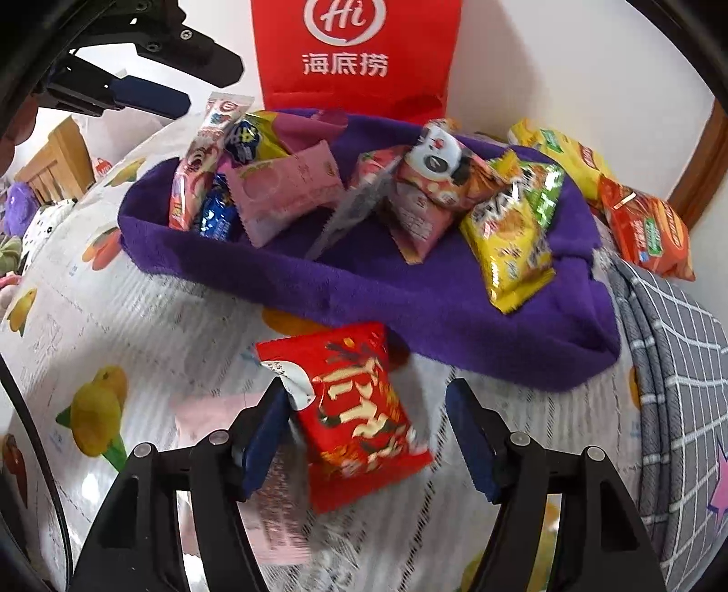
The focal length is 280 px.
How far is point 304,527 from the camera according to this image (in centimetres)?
8.9

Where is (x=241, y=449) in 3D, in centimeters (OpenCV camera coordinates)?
(-3.6, 3.9, 6.6)

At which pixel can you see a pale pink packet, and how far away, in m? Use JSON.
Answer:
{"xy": [214, 410], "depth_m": 0.107}

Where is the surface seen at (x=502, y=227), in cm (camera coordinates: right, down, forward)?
(7.3, -4.5, 13.8)

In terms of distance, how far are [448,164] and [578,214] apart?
11.8 centimetres

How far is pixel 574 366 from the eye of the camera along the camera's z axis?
0.341 feet

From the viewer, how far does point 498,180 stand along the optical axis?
127mm

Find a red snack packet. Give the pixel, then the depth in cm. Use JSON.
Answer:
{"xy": [360, 414], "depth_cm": 9.7}

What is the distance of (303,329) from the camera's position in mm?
139

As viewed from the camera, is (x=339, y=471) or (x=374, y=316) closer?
(x=339, y=471)

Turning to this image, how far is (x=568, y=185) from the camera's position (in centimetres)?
18.1

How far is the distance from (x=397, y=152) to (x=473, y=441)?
14.3 centimetres

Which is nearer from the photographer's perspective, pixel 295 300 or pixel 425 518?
pixel 425 518

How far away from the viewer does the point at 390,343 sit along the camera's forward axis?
0.135 metres

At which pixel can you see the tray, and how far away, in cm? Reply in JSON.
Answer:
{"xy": [409, 299], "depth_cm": 11.1}

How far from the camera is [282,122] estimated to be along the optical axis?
0.161 meters

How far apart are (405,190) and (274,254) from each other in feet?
0.276

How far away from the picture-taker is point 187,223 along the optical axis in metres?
0.152

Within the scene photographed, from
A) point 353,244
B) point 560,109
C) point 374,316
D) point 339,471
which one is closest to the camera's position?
point 339,471

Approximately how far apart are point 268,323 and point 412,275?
0.085m
